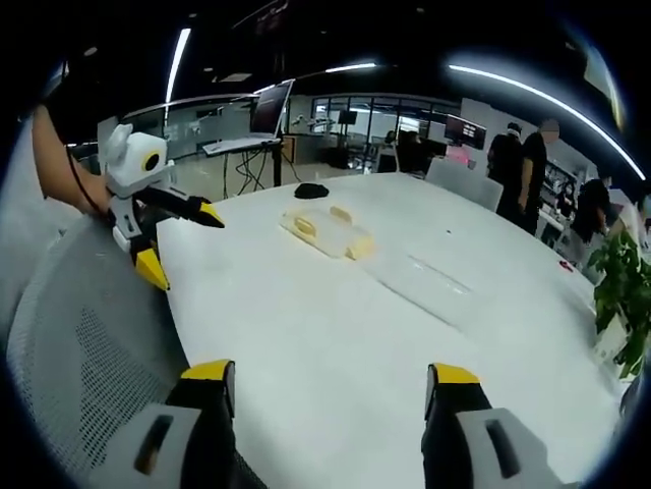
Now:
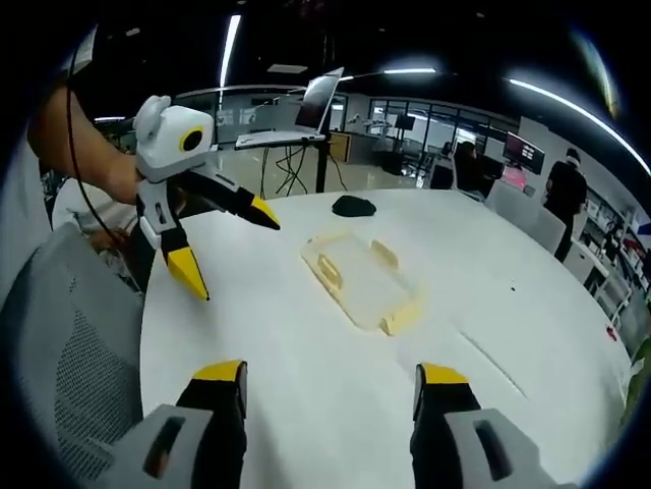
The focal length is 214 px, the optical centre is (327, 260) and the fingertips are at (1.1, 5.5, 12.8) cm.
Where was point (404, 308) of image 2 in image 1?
[362, 241]
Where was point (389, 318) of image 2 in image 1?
[352, 249]
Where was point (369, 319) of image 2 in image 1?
[338, 252]
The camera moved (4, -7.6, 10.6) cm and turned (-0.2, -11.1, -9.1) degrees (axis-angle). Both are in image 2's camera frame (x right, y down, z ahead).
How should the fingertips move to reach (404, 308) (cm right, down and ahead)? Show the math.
Same point in image 1: (362, 241)
Lens distortion: too large to triangulate
Depth by eye ≈ 25.5 cm
Right of the camera ≈ 9.8 cm
Down from the camera ≈ 6.1 cm
Offset = (right, down, depth) - fingertips = (9.8, 6.1, 25.5) - (1.1, 5.5, 12.8) = (8.7, 0.6, 12.7) cm
Between the fingers? no
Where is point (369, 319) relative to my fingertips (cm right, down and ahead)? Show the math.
Same point in image 1: (338, 252)
Lens distortion: small
Corrected for the turn = (338, 252) rotated by (0.2, 11.1, 9.1) degrees = (382, 256)
Shift in y = 256 - 319 = -63 px
Pixels from centre = 256 - 260 = -4 px
Depth = (focal length · move down - pixels from centre · move ahead) / shift = (214 · (-7.6) - (-4) · 10.6) / (-63) = (-1626.4 - (-42.4)) / (-63) = -1584 / (-63) = 25.1 cm
Right of the camera ≈ 5.2 cm
Down from the camera ≈ 7.2 cm
Offset = (right, down, depth) - fingertips = (5.2, 7.2, 25.1) - (1.1, 5.5, 12.8) = (4.1, 1.7, 12.3) cm
Between the fingers? no
